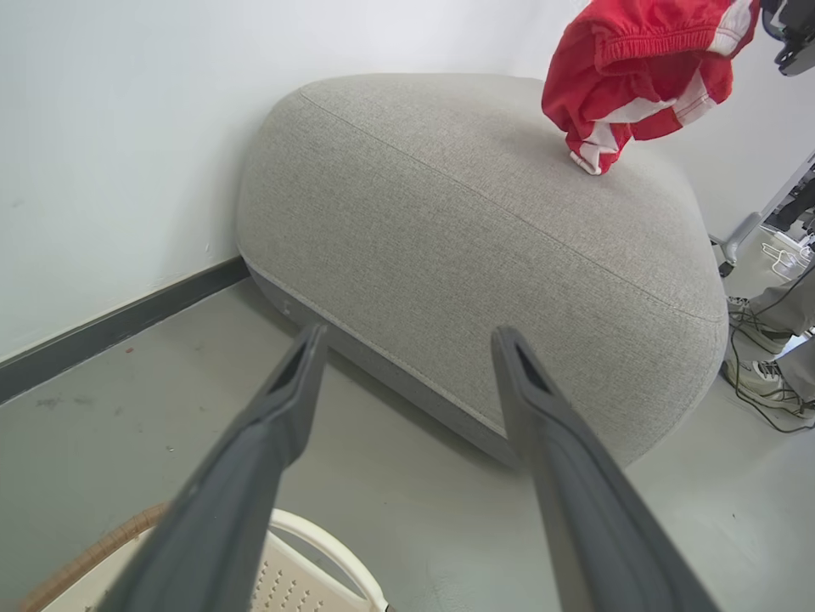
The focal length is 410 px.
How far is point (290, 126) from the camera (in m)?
0.430
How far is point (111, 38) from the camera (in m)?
0.314
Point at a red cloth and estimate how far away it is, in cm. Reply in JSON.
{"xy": [638, 77], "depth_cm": 37.0}
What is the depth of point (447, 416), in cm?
50.2
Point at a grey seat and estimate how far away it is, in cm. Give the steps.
Location: (430, 232)
Endpoints: (273, 109), (705, 389)
Apparent size = √((705 − 273)² + (389 − 109)²) = 515 px
Actual size ≈ 52.6 cm
Distance = focal length × actual size ÷ apparent size = 410 × 52.6 ÷ 515 = 41.9 cm
